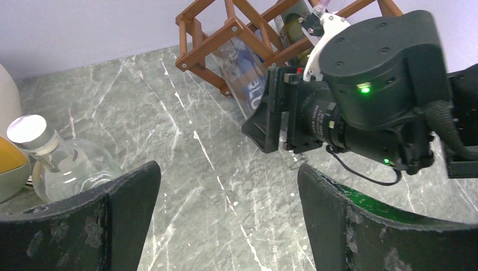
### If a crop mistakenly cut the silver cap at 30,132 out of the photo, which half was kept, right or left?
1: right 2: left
1

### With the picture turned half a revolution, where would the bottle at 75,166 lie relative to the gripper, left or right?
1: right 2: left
1

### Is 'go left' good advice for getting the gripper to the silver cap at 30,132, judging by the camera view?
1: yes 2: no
1

